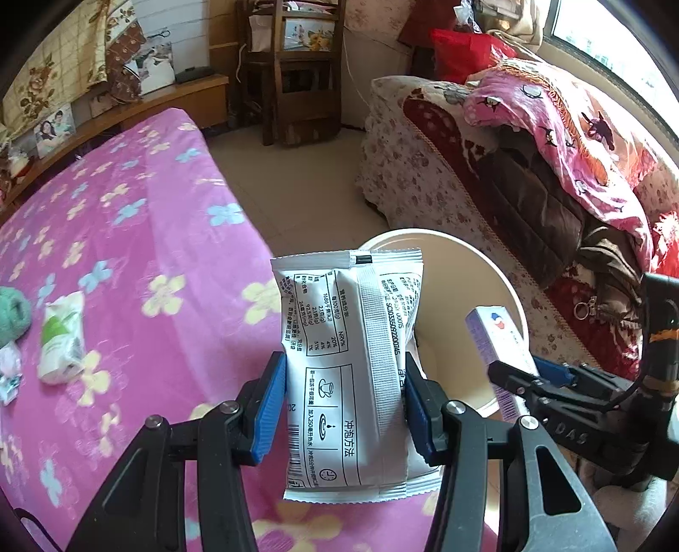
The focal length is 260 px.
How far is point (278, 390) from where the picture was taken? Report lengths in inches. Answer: Around 3.7 in
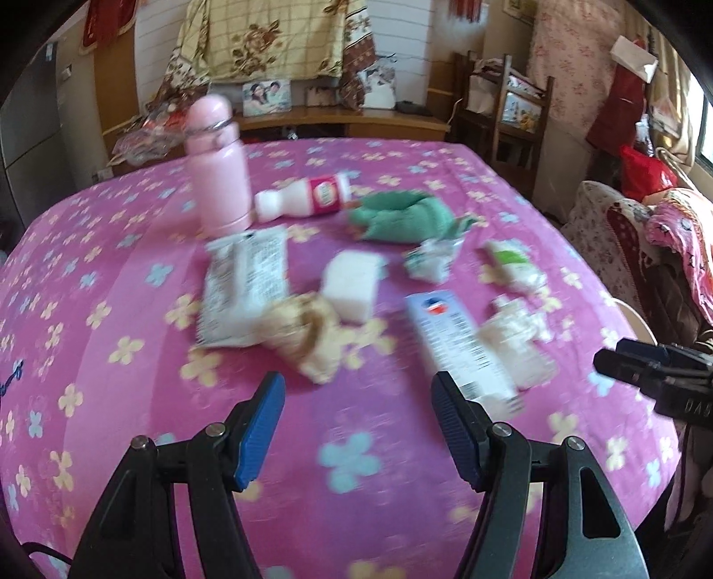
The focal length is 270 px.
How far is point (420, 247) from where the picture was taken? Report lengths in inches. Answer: Around 10.4 in
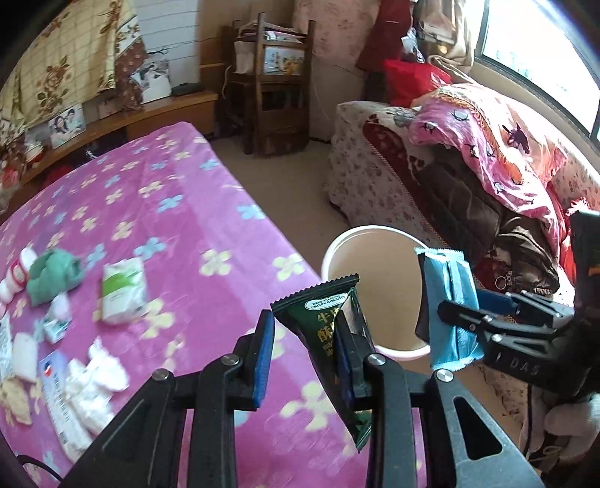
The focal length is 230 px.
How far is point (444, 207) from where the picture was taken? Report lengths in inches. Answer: Around 19.2 in
